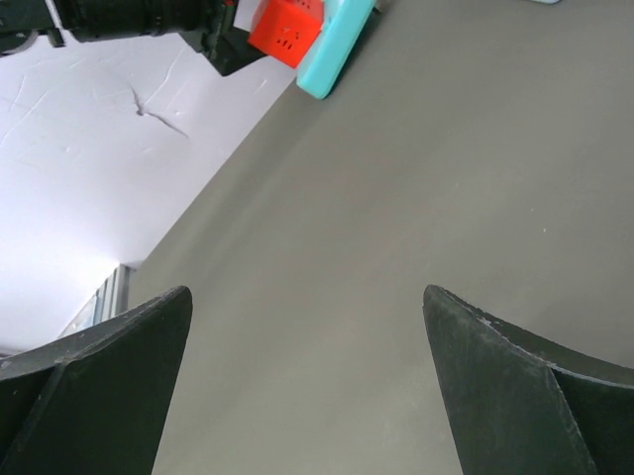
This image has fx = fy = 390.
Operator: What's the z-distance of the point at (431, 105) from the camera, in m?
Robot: 0.299 meters
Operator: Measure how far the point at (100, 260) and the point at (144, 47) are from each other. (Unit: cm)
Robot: 36.2 centimeters
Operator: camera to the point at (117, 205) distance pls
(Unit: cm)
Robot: 60.6 centimeters
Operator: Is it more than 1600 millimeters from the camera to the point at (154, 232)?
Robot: No
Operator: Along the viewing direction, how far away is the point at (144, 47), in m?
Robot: 0.485 meters
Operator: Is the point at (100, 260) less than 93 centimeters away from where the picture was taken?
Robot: Yes
